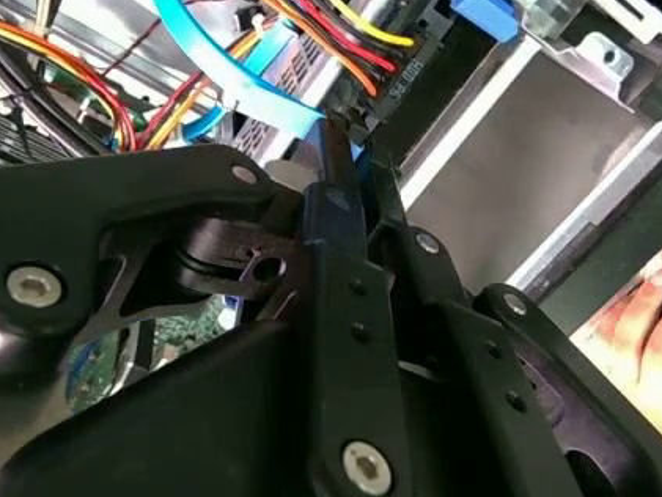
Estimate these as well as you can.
The spot at pixel x=590, y=376 closer than the spot at pixel x=18, y=271? (yes/no)
No.
Depth reading at the spot at pixel x=604, y=194 in cm? Leave out the unit.
17.6
Of the two, the spot at pixel x=16, y=214 and the spot at pixel x=497, y=136, which one is farther back?
spot at pixel x=497, y=136
Which sits closer to the camera, the spot at pixel x=126, y=299 or the spot at pixel x=639, y=294, in this frame?
spot at pixel x=126, y=299
